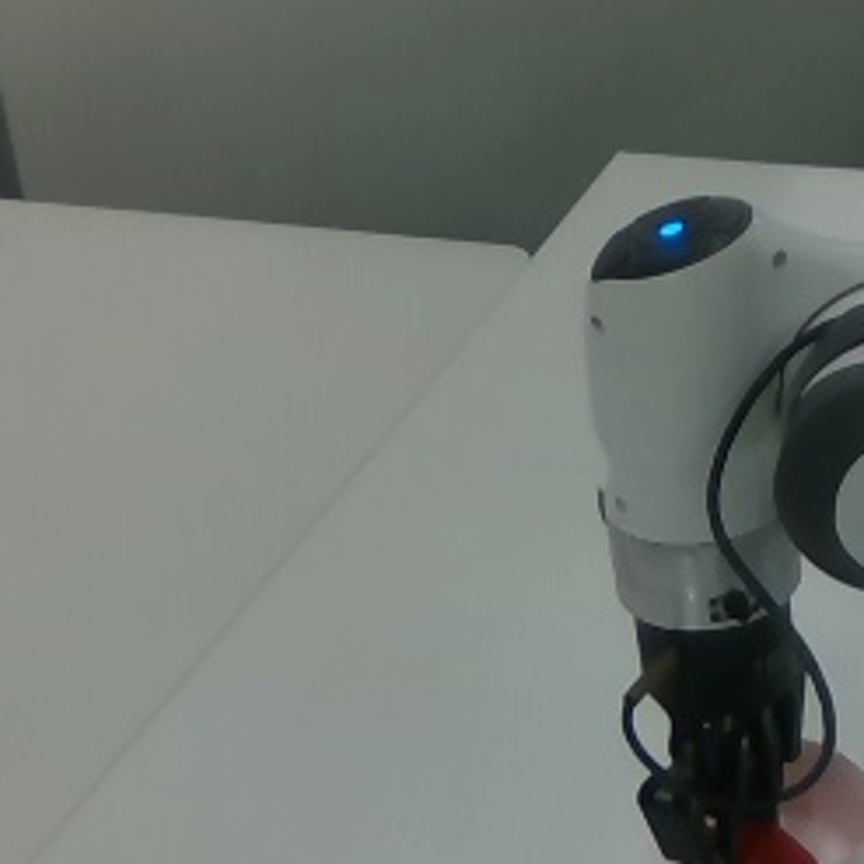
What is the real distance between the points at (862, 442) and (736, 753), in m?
0.244
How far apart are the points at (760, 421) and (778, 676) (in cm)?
14.0
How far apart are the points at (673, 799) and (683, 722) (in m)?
0.037
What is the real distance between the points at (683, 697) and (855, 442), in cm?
21.0
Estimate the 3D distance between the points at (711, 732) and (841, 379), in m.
0.222
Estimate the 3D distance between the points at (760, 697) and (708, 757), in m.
0.039
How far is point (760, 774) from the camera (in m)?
1.088
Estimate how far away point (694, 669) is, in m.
0.982
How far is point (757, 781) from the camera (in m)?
1.089
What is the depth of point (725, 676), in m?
0.981
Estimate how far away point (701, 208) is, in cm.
89.0
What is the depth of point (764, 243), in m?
0.875
